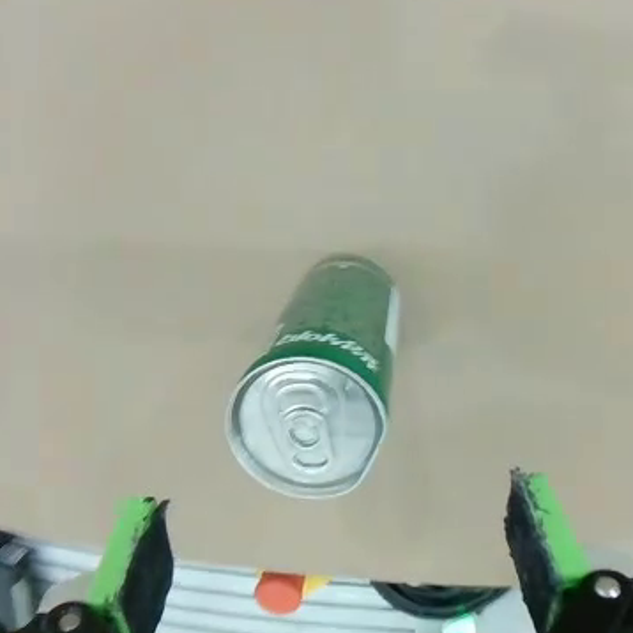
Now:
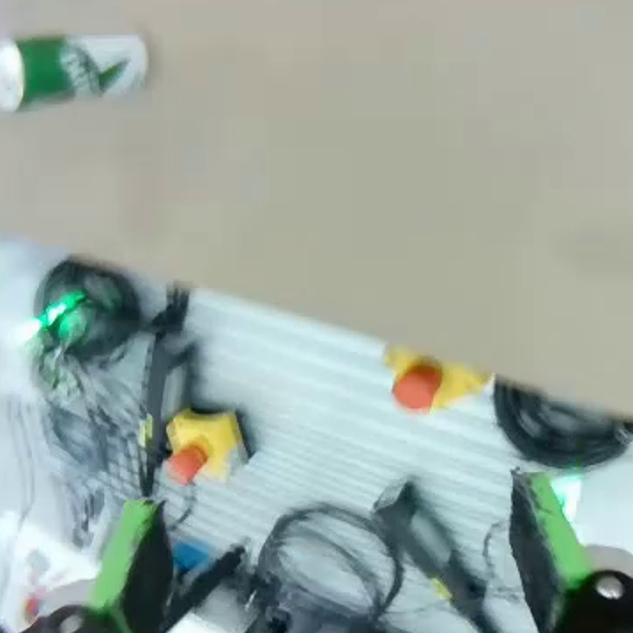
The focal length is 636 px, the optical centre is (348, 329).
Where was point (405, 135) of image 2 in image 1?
[207, 352]
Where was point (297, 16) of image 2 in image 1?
[54, 223]
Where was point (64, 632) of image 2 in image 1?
on the gripper
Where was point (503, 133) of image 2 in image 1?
hidden
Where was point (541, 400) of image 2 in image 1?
hidden
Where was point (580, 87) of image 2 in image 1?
[409, 267]
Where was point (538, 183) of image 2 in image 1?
hidden
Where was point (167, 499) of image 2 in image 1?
out of view
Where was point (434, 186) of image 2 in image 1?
hidden
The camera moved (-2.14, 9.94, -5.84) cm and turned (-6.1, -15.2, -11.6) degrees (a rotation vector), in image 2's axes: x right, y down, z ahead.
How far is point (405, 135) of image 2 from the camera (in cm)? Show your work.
Same point in image 1: (207, 352)
Lens distortion: too large to triangulate
Depth ≈ 41.2 cm
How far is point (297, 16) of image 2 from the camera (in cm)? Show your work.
Same point in image 1: (54, 223)
Lens distortion: too large to triangulate
Depth ≈ 40.7 cm
